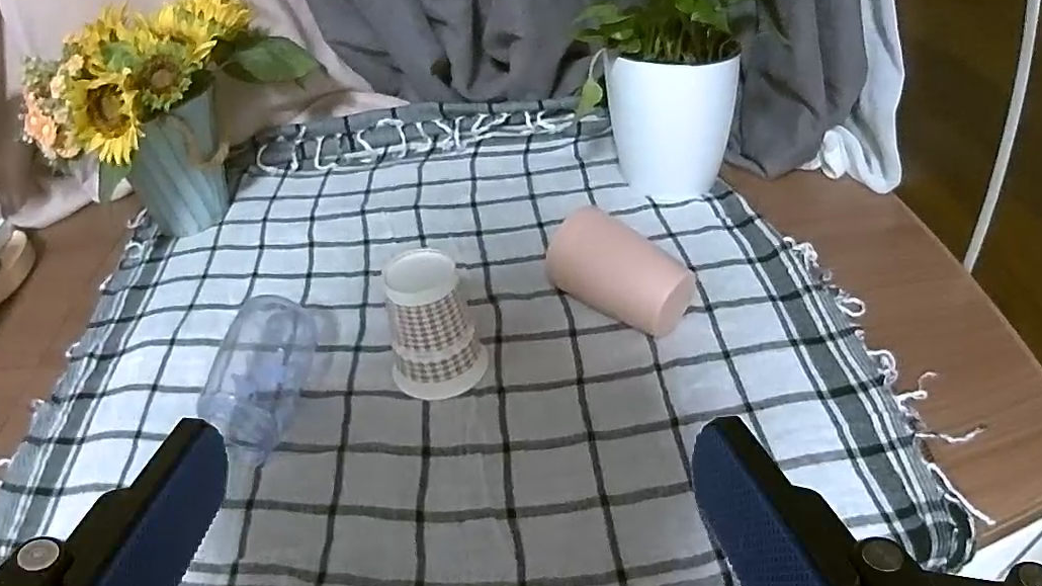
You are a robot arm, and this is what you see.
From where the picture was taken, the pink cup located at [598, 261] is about four hundred sixty-five millimetres away.
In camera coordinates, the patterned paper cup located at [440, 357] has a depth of four hundred twenty-nine millimetres.
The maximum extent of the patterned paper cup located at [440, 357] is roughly one hundred ten millimetres.
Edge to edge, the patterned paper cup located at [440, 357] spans fifty-six millimetres.
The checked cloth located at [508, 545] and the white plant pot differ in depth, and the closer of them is the checked cloth.
